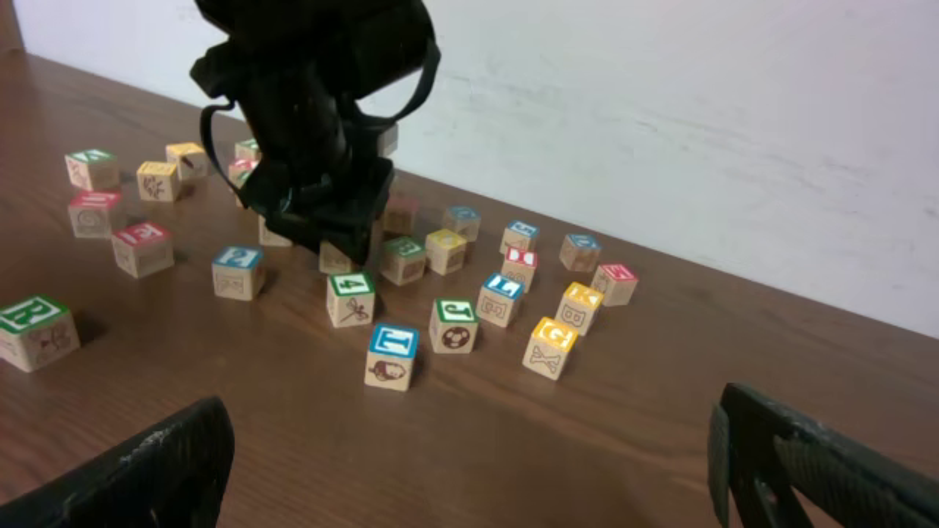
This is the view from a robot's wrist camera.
* **gripper nearer the blue-edged cube at (x=392, y=346) vs the yellow-faced cube at (x=552, y=339):** blue-edged cube
